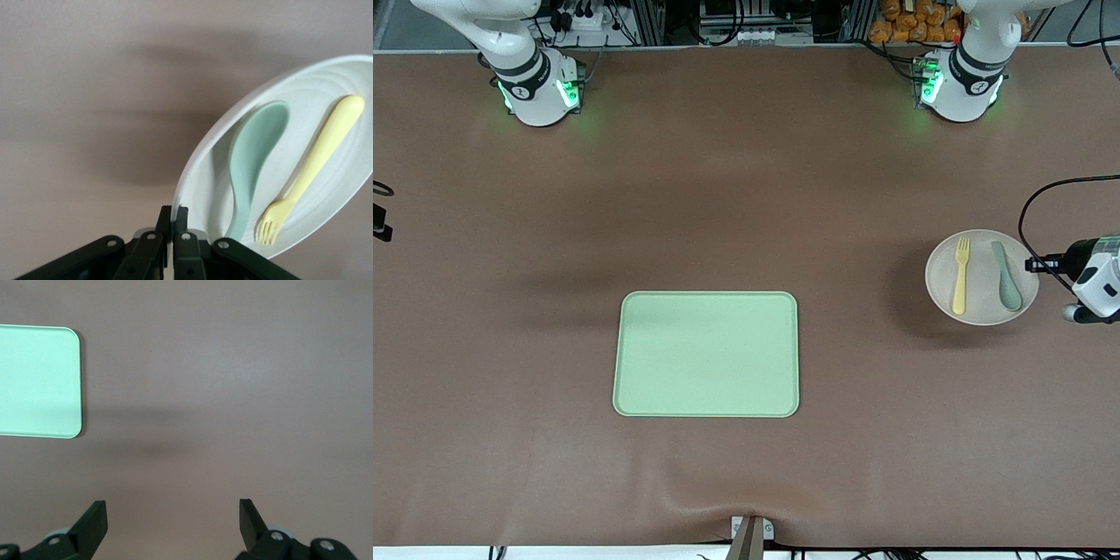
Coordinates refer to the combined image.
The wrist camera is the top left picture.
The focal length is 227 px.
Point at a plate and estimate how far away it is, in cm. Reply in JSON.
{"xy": [303, 105], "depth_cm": 14.9}
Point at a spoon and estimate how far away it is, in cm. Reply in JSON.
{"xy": [250, 157], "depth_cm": 14.5}
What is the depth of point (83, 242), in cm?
38.6
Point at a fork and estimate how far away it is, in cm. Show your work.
Pixel: (312, 169)
Edge pixels: (258, 243), (357, 95)
Apparent size = sqrt((357 - 258)^2 + (243 - 95)^2) = 178 px
Real size ≈ 15.1 cm
Depth = focal length * real size / apparent size = 227 * 15.1 / 178 = 19.3 cm
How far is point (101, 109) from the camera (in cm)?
28.2
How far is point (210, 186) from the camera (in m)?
0.160
